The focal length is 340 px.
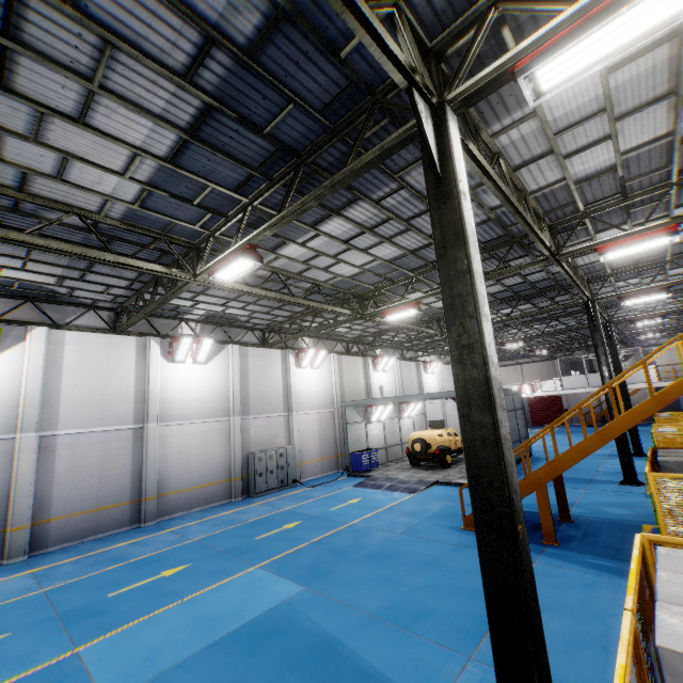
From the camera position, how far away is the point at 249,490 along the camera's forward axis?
58.4ft

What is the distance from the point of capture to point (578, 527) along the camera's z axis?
407 inches

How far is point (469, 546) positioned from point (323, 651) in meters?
5.39

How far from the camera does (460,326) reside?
4.14 metres

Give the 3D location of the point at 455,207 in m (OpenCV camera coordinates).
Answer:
(1.44, -1.70, 4.32)

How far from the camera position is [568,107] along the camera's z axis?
20.7 ft

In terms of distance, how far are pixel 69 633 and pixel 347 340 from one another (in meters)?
20.9

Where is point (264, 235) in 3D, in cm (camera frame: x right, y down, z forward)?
(-173, -237, 763)

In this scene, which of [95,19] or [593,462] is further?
[593,462]

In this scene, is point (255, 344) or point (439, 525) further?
point (255, 344)

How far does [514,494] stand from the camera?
12.3 ft

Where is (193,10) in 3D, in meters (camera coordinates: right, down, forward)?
(-1.88, -4.21, 4.34)

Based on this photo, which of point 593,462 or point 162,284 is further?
point 593,462

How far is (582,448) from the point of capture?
29.9 ft

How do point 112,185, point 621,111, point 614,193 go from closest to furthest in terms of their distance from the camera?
point 621,111
point 112,185
point 614,193

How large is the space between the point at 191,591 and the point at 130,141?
10.0 metres

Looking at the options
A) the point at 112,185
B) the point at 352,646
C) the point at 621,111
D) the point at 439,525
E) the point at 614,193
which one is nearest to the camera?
the point at 352,646

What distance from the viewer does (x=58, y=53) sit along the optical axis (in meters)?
4.71

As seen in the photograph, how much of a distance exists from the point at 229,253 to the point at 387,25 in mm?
5587

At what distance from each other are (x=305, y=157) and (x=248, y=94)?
1516mm

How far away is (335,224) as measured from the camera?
9.64 metres

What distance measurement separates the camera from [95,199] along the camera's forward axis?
7750 mm

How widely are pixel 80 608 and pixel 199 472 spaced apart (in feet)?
27.1
